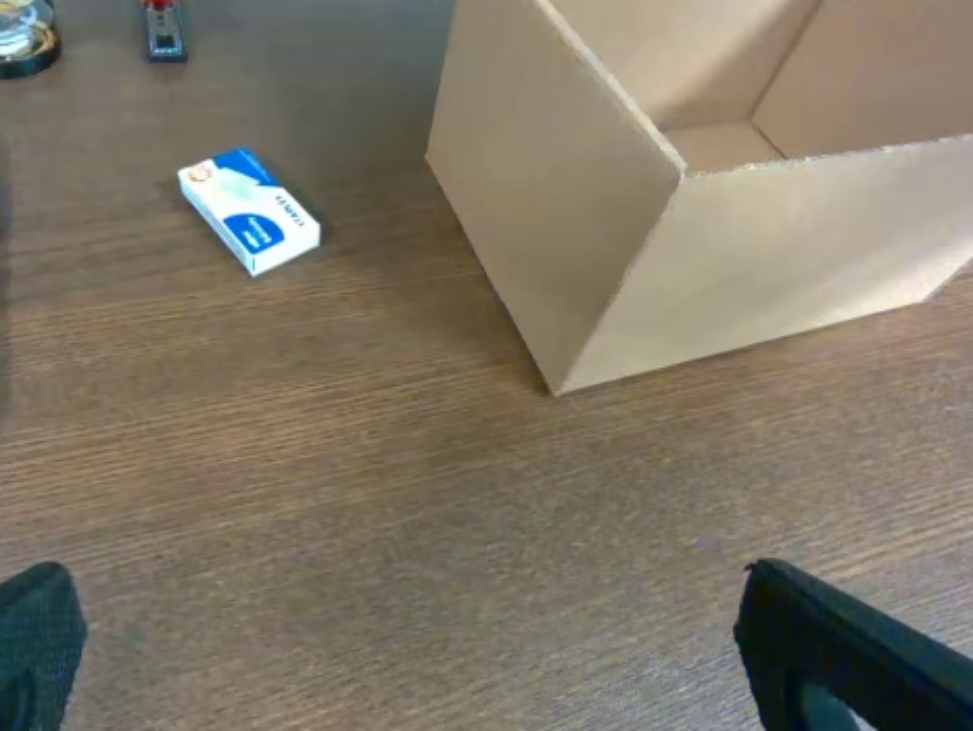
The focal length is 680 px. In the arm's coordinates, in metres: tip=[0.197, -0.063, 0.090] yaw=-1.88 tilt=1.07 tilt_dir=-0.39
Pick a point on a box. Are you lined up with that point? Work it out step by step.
Box: pixel (253, 211)
Spot straight below the gripper: (356, 705)
Offset right in the picture ≈ -0.050 m
Offset up in the picture ≈ 0.162 m
Picture right, in the arm's axes = (cos(yaw), sin(yaw)) = (cos(-1.88), sin(-1.88)) = (-0.304, -0.953)
Picture up, in the arm's axes = (-sin(yaw), cos(yaw)) = (0.953, -0.304)
Move = offset right × picture right + offset up × picture up = -0.050 × (-0.304, -0.953) + 0.162 × (0.953, -0.304) = (0.170, -0.002) m
New position = tip + move = (0.197, -0.063) + (0.170, -0.002) = (0.367, -0.065) m
Length of the move = √(0.170² + (-0.002)²) = 0.170 m
Lined up (within 0.02 m)? 0.170 ≥ 0.02, so no
